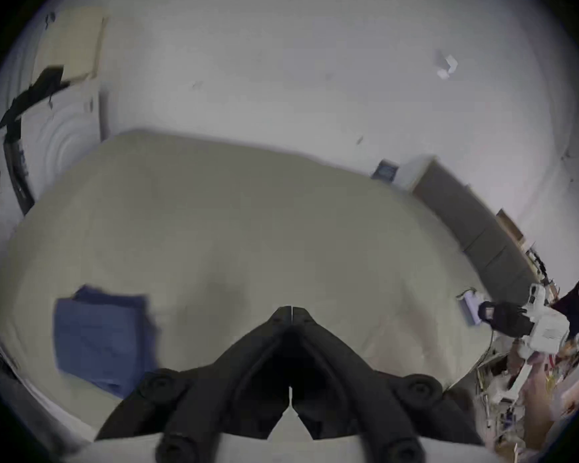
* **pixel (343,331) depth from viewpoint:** 0.35 m
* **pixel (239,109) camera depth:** 0.83 m
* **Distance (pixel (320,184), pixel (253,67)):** 0.69 m
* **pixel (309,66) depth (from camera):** 0.71 m
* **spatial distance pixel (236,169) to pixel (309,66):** 0.66 m
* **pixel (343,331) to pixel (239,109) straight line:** 1.04 m
